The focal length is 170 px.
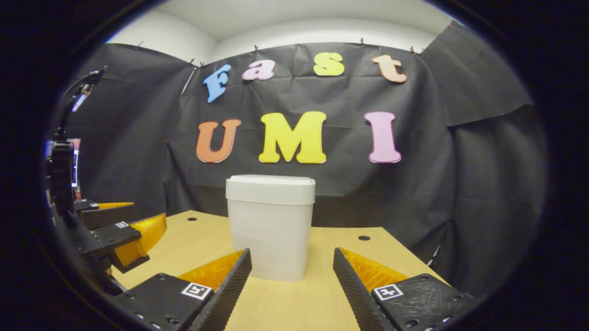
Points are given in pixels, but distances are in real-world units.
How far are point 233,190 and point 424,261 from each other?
1114 mm

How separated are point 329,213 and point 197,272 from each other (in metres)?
0.78

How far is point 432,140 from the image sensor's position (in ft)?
2.16

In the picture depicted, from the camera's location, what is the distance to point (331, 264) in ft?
1.44

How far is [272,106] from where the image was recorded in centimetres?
91.1

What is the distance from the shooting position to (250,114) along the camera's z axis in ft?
3.08

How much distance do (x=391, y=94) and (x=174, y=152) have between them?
140.7 centimetres

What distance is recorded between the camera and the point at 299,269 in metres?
0.35

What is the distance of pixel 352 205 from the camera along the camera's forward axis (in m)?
0.78

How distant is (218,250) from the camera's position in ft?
1.58

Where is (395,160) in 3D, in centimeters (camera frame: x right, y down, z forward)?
(48.5, -3.6, 70.9)

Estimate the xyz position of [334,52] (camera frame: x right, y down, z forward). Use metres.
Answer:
(0.257, -0.853, 0.850)

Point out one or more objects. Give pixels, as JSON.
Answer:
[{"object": "desktop", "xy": [282, 309]}]

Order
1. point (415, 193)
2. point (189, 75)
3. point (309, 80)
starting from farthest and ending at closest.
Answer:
point (189, 75)
point (309, 80)
point (415, 193)

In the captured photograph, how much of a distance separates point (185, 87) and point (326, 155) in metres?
1.24

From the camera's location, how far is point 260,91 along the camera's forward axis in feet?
3.09

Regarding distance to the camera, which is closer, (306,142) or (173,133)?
(306,142)

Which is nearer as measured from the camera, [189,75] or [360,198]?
[360,198]
